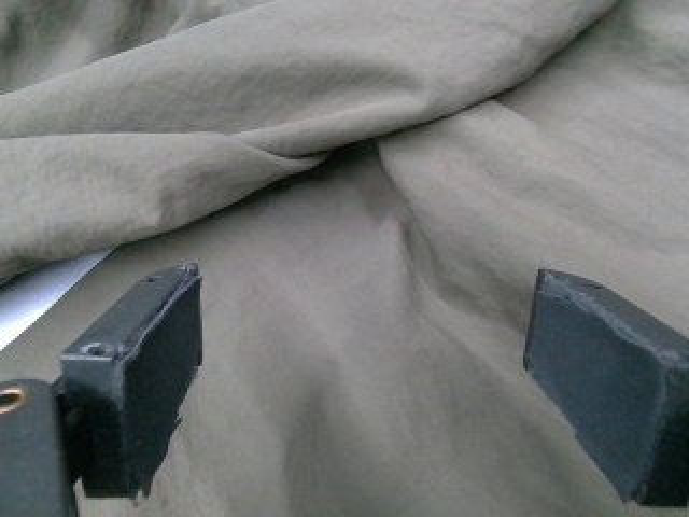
Q1. Does the camera see the spot at (356, 371) at a greater distance than the spot at (61, 166)?
A1. no

Q2. From where this photo was taken, how far away is the shorts at (380, 324)? I need it in mm.
A2. 134

Q3. Estimate the camera's range to the spot at (397, 356). I need it in mm.
A3. 128

Q4. what depth is the spot at (487, 233) at
I need it in mm.
A4. 145

Q5. Estimate the camera's range to the spot at (85, 386). I need it in mm.
A5. 62

Q6. What's the range from the camera to the spot at (156, 440)? I need it in mm.
A6. 73

